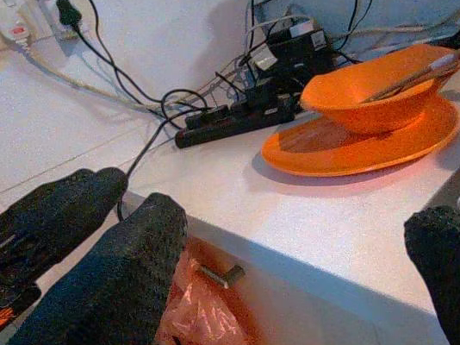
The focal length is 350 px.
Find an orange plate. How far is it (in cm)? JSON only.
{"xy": [320, 148], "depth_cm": 43.7}
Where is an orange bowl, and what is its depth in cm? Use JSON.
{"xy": [336, 94], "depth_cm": 48.6}
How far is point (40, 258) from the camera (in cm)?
17.0
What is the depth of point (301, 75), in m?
0.737
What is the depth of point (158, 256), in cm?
7.9
